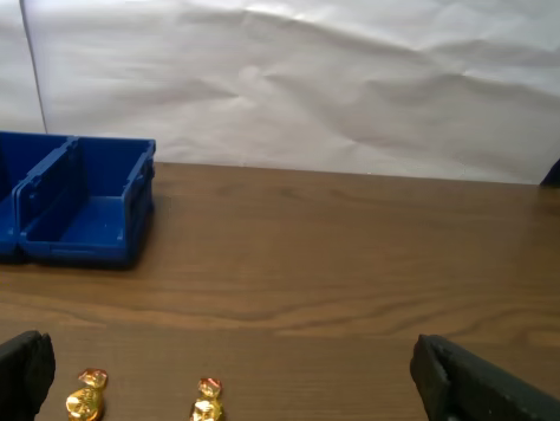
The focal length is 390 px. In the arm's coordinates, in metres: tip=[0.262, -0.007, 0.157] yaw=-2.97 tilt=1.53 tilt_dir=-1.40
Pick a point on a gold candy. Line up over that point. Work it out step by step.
Gold candy: at (85, 402)
Where the gripper would land: below the image
Offset right in the image: about -0.089 m
Offset up in the image: about 0.076 m
Image right, in the arm's axes = (cos(yaw), sin(yaw)) = (cos(-2.97), sin(-2.97)) = (-0.985, -0.171)
Image up, in the arm's axes = (-sin(yaw), cos(yaw)) = (0.171, -0.985)
Move = offset right * image right + offset up * image up = -0.089 * (-0.985, -0.171) + 0.076 * (0.171, -0.985) = (0.101, -0.060) m
Target = tip + move = (0.262, -0.007) + (0.101, -0.060) = (0.363, -0.067) m
Distance to move = sqrt(0.101^2 + (-0.060)^2) = 0.117 m
Lined up before moving (within 0.02 m)? 0.117 >= 0.02, so no
